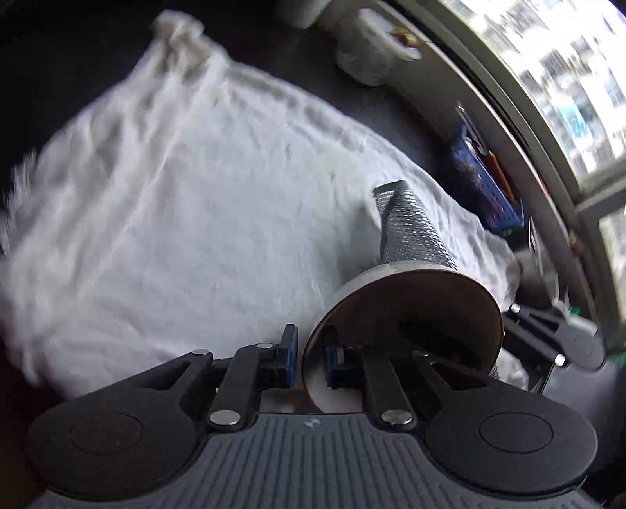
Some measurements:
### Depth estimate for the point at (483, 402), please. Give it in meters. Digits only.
0.058

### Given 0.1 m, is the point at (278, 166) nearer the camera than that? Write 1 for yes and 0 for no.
0

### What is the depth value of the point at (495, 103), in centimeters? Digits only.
37.4

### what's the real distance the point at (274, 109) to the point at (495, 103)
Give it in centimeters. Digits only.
39.4

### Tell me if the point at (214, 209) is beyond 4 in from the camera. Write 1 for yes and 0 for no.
1

